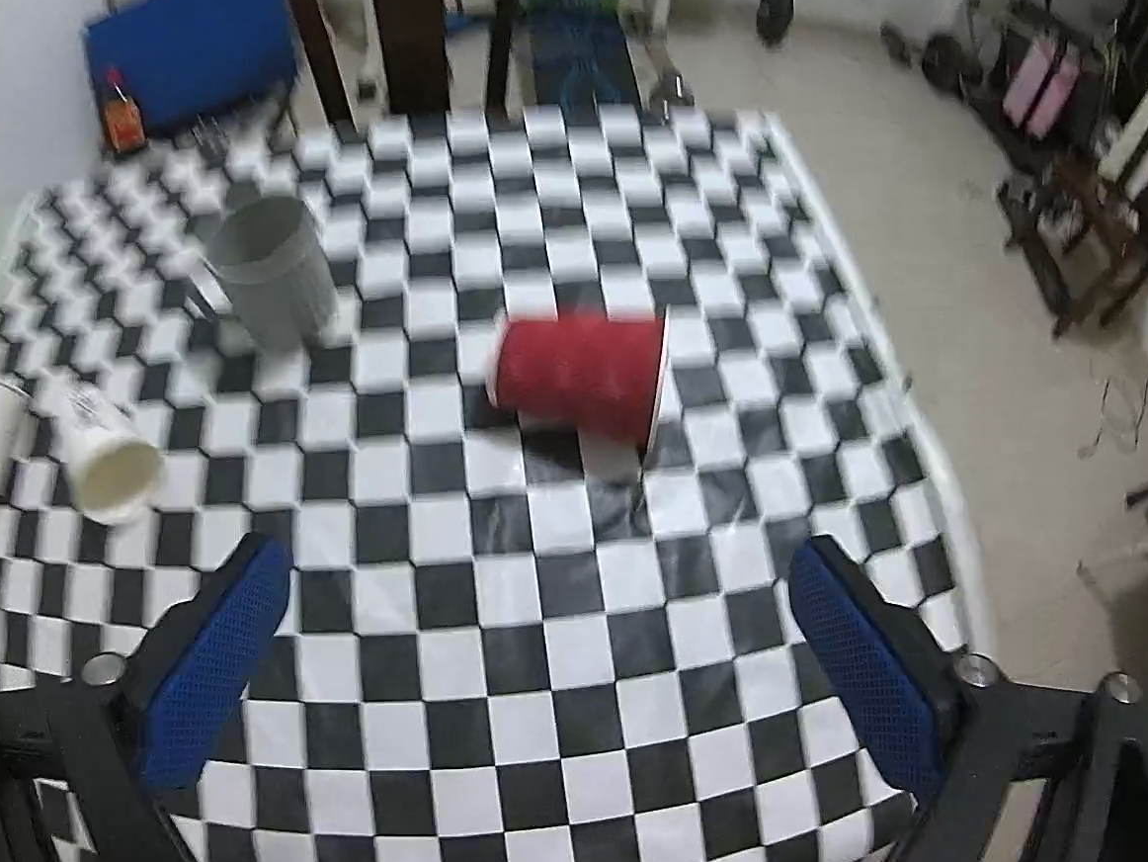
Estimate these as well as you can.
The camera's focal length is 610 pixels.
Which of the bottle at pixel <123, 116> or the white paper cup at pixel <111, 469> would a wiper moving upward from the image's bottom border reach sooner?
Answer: The white paper cup
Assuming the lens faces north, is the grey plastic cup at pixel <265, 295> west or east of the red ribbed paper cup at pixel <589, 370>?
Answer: West
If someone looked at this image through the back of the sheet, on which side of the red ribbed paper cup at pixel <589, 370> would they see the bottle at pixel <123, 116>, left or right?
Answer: Right
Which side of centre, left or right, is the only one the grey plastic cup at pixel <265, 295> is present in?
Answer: Left
